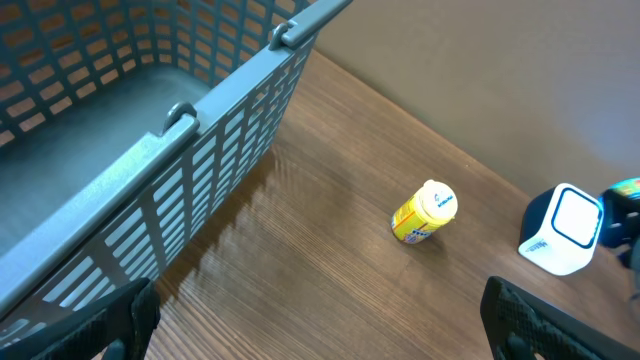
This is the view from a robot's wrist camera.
Given the spot at (192, 284) and the spot at (567, 185), return the one farther from the camera.
From the camera's viewpoint, the farther of the spot at (192, 284) and the spot at (567, 185) is the spot at (567, 185).
Could you tell me how far apart the spot at (456, 69) and the spot at (223, 329) really are? In m, please.
Measured point to point, the spot at (456, 69) and the spot at (223, 329) are 0.543 metres apart.
How far away from the viewer does the spot at (223, 329) sit? In m, please.
From the viewpoint of this photo, the spot at (223, 329) is 0.360 metres away.
Estimate, in the real 3D scene, the distance from the spot at (469, 239) to the spot at (438, 29). In m, please.
As the crow flies, the spot at (469, 239) to the spot at (438, 29) is 0.354 metres.
